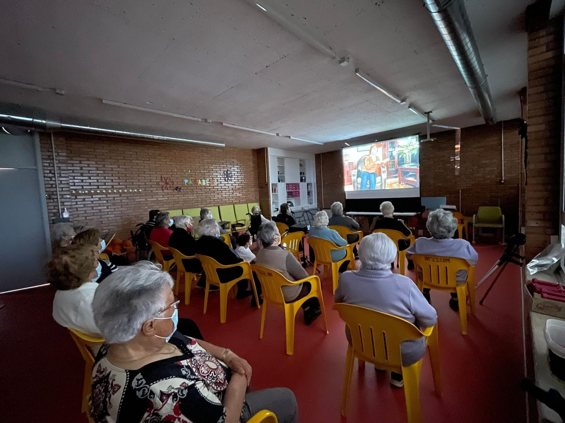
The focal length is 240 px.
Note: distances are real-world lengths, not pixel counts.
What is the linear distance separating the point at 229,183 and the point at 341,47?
238 inches

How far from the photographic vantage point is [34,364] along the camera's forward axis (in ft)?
7.57

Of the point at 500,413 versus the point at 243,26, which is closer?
the point at 500,413

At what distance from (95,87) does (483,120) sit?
8.23 meters

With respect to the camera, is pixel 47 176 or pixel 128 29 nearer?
pixel 128 29

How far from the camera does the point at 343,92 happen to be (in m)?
3.95

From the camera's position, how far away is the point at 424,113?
5344 millimetres

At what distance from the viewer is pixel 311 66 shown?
305 cm

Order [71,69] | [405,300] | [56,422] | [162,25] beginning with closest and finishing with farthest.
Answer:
[405,300]
[56,422]
[162,25]
[71,69]

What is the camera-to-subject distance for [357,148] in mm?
8148

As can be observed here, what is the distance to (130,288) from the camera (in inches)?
35.4

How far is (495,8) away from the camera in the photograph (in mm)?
2260

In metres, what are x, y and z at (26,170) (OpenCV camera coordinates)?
(-4.73, -0.76, 4.48)

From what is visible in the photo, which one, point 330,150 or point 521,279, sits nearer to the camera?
point 521,279

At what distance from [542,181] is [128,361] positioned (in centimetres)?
349

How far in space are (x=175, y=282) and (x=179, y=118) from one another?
3.12 meters

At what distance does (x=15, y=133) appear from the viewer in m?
4.17

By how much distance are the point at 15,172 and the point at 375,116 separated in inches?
281

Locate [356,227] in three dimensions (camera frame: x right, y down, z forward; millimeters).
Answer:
(1303, 282, 4277)

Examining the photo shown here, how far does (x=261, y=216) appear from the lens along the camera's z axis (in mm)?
5191

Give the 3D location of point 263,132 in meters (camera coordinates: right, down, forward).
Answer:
(-0.48, -2.04, 6.27)

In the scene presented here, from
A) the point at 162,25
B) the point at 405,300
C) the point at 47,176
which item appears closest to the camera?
the point at 405,300

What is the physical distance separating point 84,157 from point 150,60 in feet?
12.5
